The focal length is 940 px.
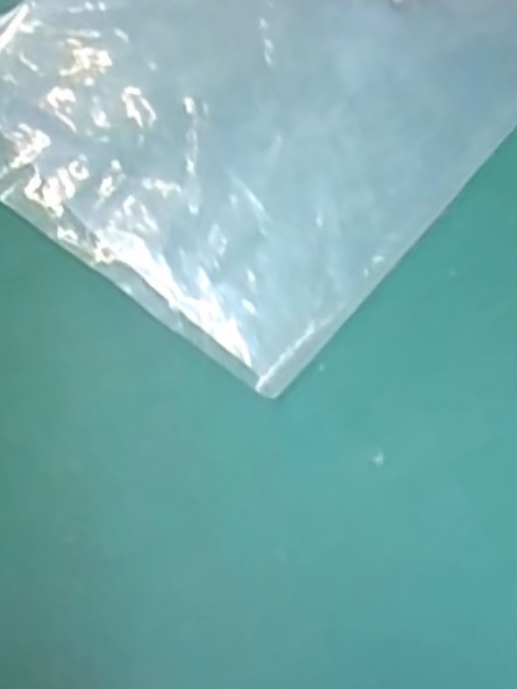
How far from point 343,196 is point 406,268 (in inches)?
1.45

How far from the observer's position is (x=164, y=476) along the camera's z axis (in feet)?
0.995

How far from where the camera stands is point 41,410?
1.030ft

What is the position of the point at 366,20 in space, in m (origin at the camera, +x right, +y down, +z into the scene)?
(0.046, -0.139, 0.400)

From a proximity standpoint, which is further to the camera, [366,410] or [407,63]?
[407,63]

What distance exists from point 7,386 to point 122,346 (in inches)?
1.63

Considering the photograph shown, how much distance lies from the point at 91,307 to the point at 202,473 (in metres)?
0.077

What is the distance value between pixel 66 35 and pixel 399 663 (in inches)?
11.12

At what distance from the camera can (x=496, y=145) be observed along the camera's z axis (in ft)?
1.228

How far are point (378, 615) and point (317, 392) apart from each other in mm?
76

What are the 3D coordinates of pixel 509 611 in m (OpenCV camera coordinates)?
(0.076, 0.081, 0.289)

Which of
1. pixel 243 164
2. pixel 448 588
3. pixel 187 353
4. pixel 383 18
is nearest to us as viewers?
pixel 448 588

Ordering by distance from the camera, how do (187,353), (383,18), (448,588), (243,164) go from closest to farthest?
(448,588)
(187,353)
(243,164)
(383,18)

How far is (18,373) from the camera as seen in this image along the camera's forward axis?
0.321 m

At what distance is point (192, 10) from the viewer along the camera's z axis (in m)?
0.395

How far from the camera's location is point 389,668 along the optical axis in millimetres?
279

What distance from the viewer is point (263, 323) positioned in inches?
12.86

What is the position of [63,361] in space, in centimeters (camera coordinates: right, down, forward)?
(-6.8, 0.6, 32.4)

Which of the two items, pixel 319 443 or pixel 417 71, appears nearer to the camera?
pixel 319 443

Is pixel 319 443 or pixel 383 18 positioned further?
pixel 383 18

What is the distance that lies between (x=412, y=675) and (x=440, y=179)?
7.13 inches

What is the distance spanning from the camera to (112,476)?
0.992ft

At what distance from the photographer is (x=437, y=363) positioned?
1.073 feet
